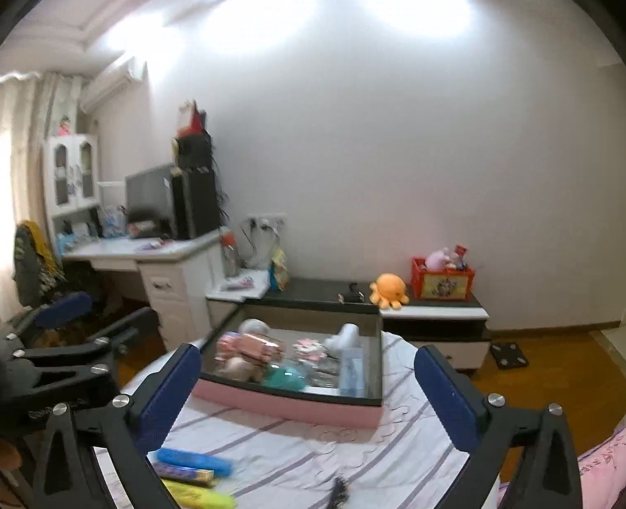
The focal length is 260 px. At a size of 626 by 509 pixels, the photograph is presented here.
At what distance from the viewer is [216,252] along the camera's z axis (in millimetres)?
1361

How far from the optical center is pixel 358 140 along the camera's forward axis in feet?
4.118

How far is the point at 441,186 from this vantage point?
1.237 m

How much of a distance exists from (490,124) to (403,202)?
75.4 centimetres

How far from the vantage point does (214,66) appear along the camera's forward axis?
124.1cm

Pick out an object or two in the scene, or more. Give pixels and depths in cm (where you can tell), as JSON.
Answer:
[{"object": "pink box", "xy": [286, 405], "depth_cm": 27.2}, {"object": "clear plastic case", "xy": [352, 370]}, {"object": "yellow tube", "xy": [202, 498]}, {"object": "dark cord", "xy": [336, 498]}, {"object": "rose-gold can", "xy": [255, 347], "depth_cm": 31.7}]

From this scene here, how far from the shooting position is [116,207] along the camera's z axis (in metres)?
1.670

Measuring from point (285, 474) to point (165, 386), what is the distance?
23.4 cm

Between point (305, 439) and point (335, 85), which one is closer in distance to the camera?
point (305, 439)

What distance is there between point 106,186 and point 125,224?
0.495 meters

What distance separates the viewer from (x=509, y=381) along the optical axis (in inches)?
39.02

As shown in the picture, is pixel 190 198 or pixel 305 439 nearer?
pixel 305 439

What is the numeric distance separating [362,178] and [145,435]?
4.518 ft

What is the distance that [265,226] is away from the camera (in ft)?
4.817

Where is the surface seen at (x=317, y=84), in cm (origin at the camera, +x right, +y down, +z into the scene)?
(3.1, -95.2, 119.7)

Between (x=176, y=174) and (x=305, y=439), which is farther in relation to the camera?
(x=176, y=174)

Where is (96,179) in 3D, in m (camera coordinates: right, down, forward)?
(-1.940, -0.730, 1.622)

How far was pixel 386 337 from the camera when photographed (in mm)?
450
